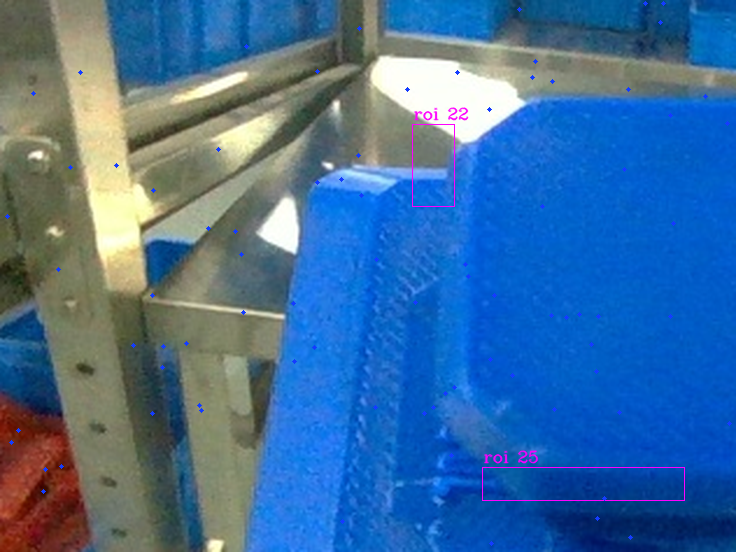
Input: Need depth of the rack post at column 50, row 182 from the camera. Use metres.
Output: 0.590 m
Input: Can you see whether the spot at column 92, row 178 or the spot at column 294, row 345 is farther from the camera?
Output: the spot at column 92, row 178
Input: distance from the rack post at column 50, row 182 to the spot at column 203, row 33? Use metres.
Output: 0.412 m
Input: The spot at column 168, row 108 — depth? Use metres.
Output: 0.803 m
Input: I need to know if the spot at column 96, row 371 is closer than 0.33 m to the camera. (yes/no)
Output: no
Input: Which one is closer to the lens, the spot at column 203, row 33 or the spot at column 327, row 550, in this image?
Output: the spot at column 327, row 550
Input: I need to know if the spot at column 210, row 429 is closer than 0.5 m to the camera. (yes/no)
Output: no
